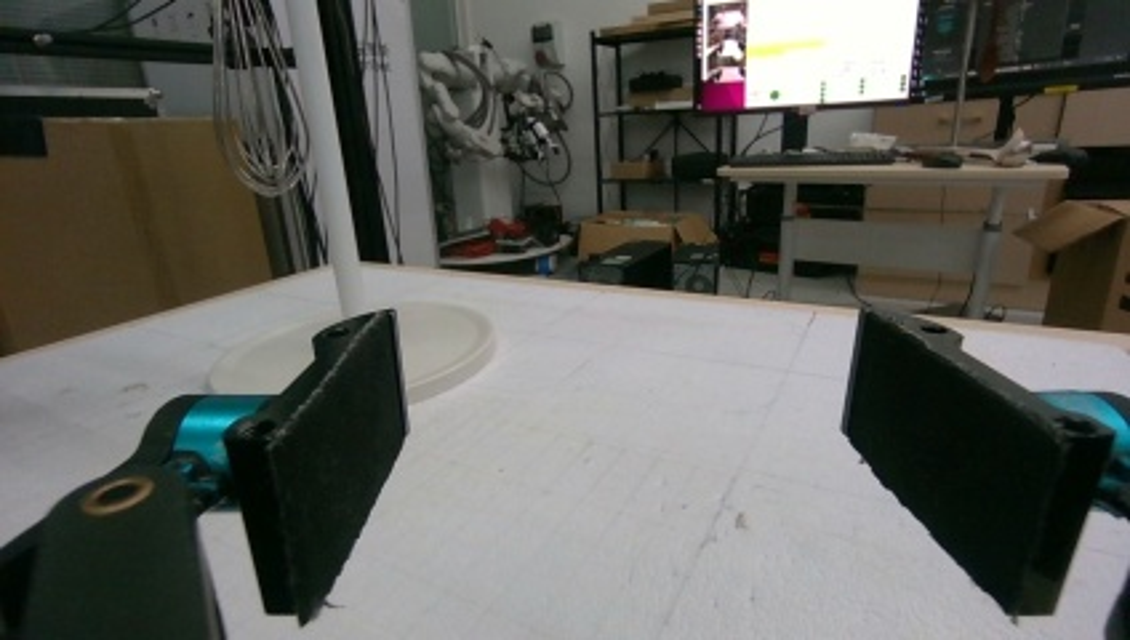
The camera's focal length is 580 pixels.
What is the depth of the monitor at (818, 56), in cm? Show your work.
Actual span: about 61.6 cm
Edge pixels: (699, 56), (915, 56)
Apparent span = 915 - 699 = 216 px
Depth = focal length * actual span / apparent span = 580 * 61.6 / 216 = 165.4 cm
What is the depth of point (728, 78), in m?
1.83
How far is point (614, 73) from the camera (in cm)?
326.9
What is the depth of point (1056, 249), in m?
1.47
